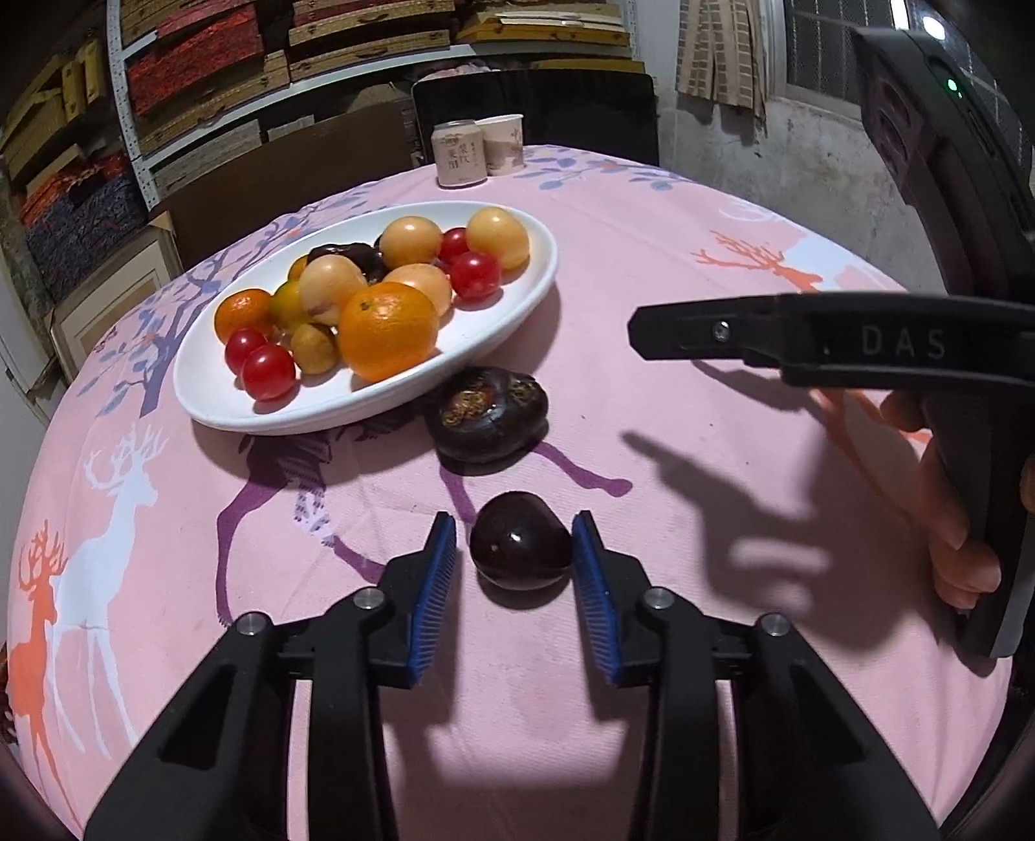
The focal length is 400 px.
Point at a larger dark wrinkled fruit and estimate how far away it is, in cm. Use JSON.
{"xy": [486, 413], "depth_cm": 15.1}
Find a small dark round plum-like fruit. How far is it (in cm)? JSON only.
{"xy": [519, 541], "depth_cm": 11.2}
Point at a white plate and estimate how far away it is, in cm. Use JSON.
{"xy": [210, 395], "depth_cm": 18.1}
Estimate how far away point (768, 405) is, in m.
0.164
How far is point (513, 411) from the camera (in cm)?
15.2
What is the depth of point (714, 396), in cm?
17.1
